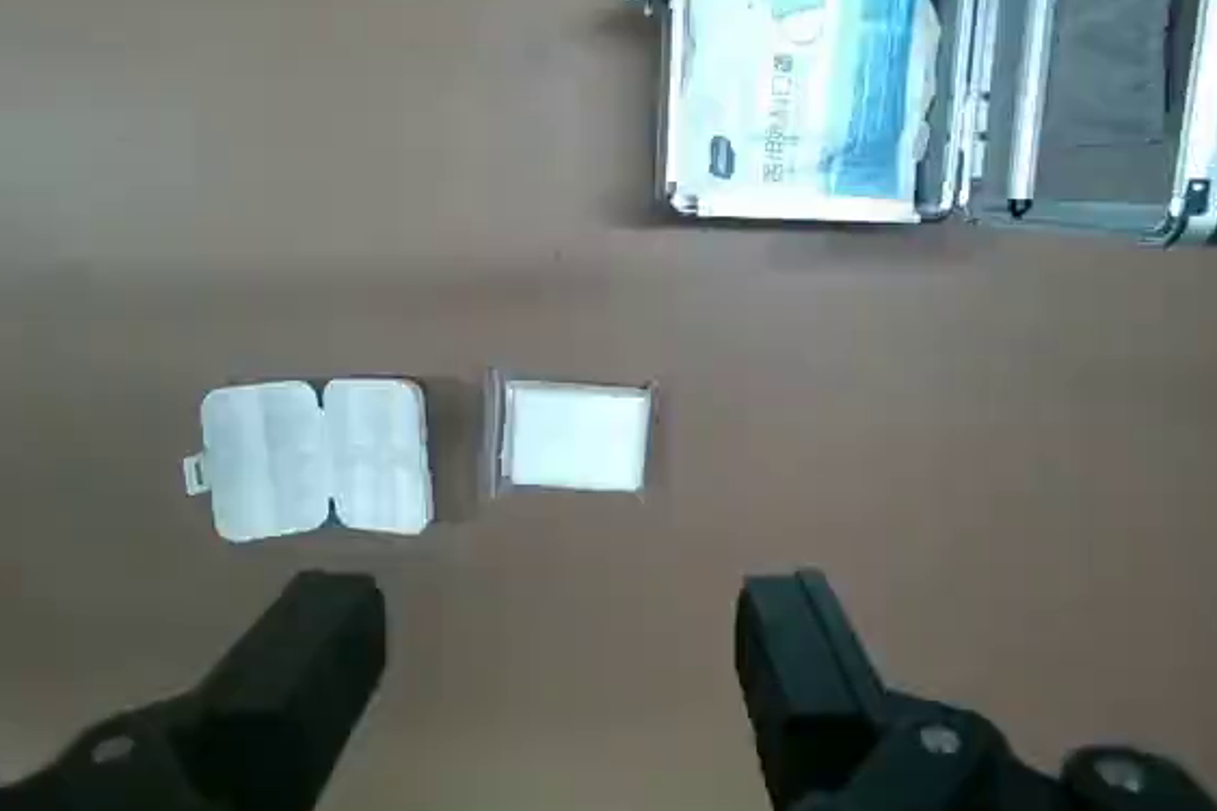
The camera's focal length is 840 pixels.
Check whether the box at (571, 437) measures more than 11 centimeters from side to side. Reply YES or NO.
NO
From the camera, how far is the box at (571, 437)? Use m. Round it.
0.58 meters
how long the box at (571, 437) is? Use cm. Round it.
12 centimeters
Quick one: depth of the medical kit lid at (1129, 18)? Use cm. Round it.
36 centimeters
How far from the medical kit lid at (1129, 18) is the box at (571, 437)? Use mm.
395 millimeters
